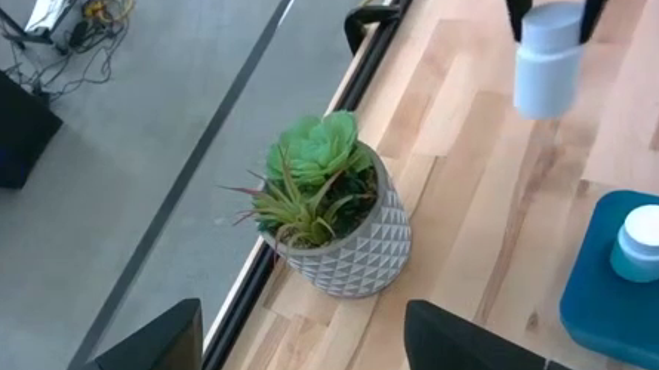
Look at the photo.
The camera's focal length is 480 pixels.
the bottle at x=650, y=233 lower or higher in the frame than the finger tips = higher
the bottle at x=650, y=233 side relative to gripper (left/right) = right
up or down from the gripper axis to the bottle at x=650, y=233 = down
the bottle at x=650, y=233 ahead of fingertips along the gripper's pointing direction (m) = 0.246
